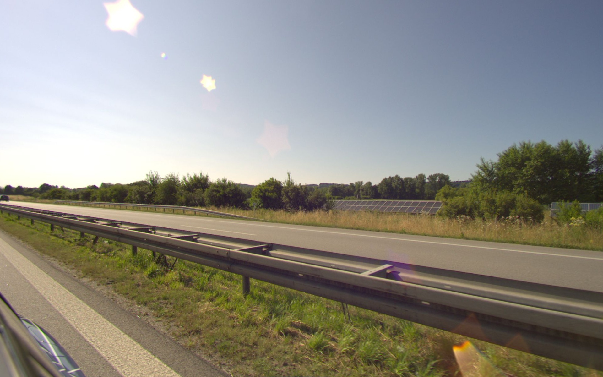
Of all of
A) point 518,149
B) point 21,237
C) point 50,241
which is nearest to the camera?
point 50,241

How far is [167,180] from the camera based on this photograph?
173ft

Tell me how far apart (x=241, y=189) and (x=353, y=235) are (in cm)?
2873

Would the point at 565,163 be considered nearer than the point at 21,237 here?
No

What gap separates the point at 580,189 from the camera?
6465 centimetres

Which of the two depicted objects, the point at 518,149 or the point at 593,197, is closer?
the point at 593,197

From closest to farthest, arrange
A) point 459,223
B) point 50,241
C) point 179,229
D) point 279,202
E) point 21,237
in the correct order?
1. point 50,241
2. point 21,237
3. point 179,229
4. point 459,223
5. point 279,202

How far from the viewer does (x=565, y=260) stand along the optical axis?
8.03 m

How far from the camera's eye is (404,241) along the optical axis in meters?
11.7

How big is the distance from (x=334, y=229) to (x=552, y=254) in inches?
373

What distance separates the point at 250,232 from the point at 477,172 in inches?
2855

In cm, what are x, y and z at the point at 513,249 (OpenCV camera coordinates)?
(701, 196, 1013)

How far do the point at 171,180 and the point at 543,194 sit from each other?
73.7 m

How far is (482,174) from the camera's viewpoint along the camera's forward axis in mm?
70925

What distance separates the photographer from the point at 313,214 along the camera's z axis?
27415 mm

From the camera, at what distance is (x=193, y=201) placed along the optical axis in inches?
1810

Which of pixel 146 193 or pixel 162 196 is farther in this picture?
pixel 146 193

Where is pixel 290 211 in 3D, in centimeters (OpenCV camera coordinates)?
(-64, 251, 3293)

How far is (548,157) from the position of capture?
6328 centimetres

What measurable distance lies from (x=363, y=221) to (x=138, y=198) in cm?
4732

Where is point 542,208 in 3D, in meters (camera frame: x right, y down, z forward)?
(16.20, 1.33, 20.65)

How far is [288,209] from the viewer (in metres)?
33.1

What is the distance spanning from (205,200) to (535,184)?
64167 millimetres
